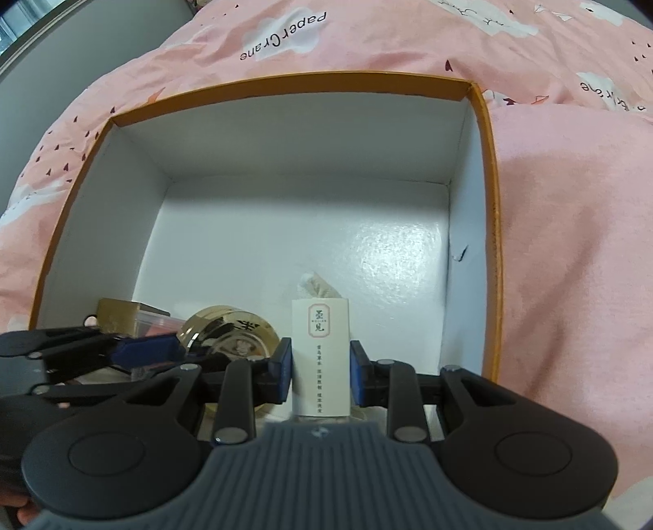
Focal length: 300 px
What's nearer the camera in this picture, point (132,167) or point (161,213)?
Point (132,167).
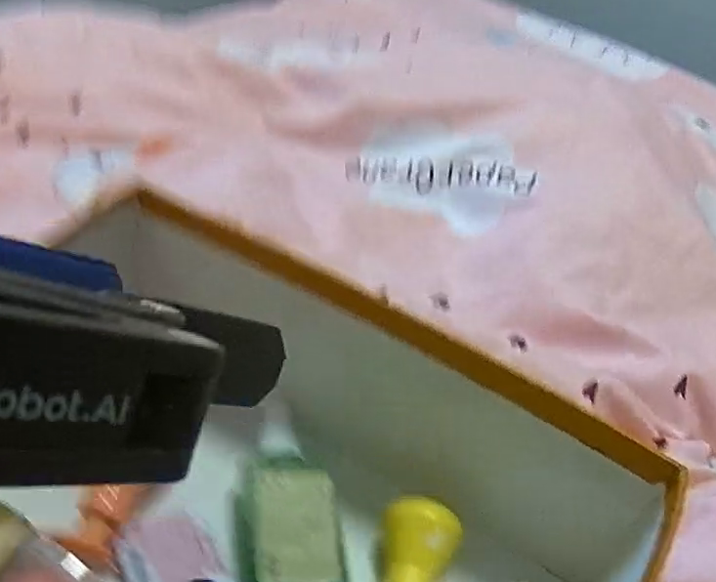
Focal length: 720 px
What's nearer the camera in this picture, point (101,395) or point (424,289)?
Point (101,395).
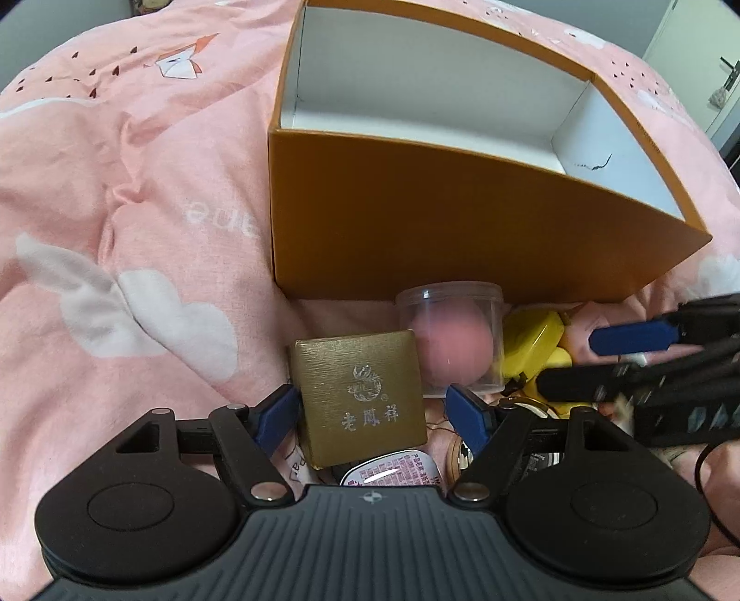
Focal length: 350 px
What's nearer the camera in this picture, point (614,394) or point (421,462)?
Point (614,394).
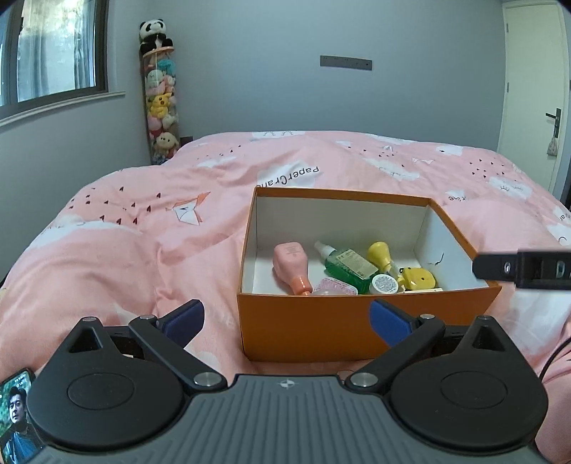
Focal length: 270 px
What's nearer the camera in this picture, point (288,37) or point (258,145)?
Point (258,145).
